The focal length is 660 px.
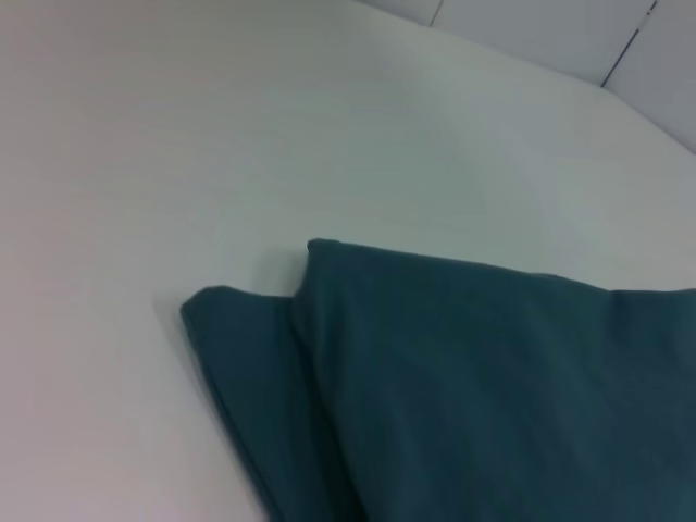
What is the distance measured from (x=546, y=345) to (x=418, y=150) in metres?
0.238

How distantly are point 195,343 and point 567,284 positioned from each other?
11.18 inches

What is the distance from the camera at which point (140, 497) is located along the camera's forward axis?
21.1 cm

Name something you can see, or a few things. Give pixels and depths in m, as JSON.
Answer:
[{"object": "blue shirt", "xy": [479, 381], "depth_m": 0.322}]

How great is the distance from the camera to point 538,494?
27.5 cm

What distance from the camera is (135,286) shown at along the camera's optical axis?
0.285 m

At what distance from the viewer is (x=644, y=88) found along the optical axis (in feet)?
3.667

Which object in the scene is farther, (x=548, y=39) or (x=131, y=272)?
(x=548, y=39)

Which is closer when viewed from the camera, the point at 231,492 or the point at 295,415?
the point at 231,492

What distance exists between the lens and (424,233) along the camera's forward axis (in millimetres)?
436

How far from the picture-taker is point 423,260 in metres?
0.400

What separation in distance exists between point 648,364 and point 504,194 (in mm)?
200

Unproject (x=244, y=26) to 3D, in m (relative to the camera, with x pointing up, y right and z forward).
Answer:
(0.229, -0.093, 0.637)

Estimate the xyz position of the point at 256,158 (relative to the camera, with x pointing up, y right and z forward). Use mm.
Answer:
(69, -55, 426)

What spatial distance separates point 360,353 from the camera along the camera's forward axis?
0.301 metres

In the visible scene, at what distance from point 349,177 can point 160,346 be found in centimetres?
23.0

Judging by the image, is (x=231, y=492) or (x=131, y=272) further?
(x=131, y=272)

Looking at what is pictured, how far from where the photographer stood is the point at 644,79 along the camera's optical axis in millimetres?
1119
